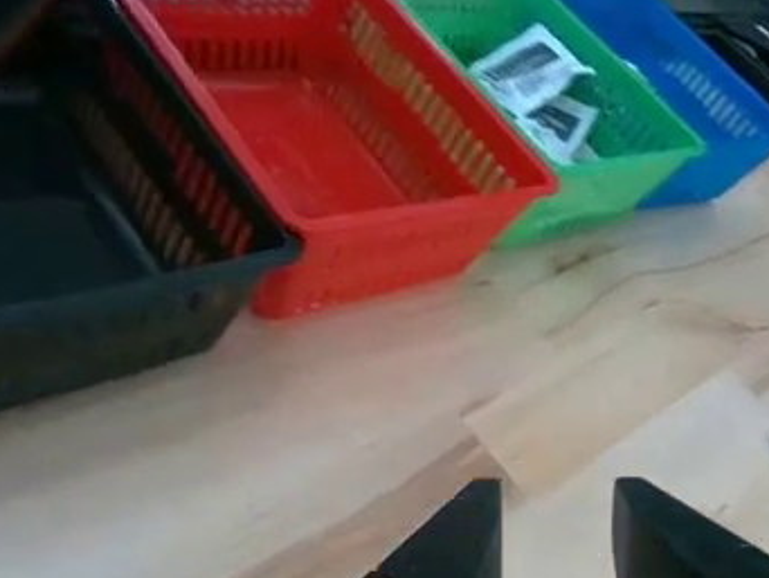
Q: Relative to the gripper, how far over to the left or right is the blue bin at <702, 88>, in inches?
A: Right: 4.5 in
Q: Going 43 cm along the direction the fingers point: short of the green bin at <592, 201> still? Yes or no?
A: No
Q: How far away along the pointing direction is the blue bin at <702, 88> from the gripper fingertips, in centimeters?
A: 38.3 cm
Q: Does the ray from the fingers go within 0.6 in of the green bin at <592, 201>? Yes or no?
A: No
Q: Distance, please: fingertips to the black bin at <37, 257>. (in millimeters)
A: 192 mm
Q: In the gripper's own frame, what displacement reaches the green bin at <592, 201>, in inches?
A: Right: 1.3 in; up: 0.9 in; forward: 9.2 in
